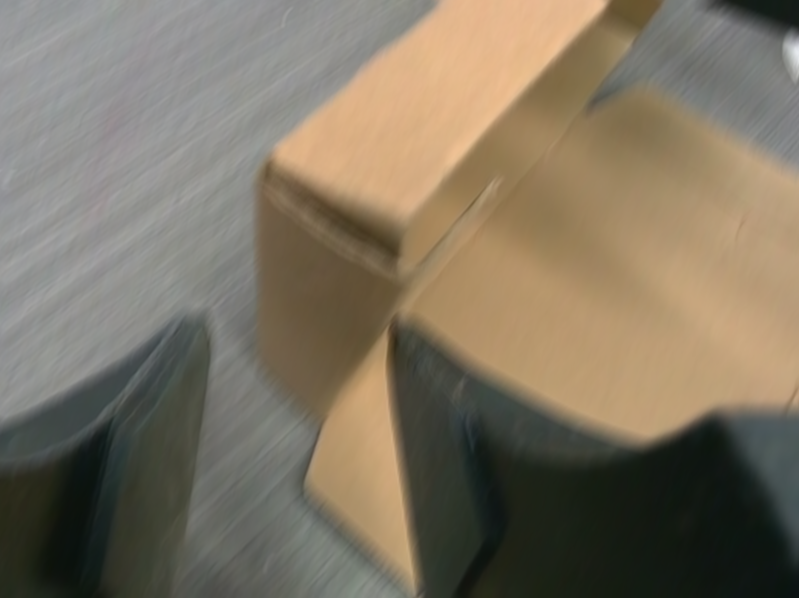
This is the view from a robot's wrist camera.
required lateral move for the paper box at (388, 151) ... Right.
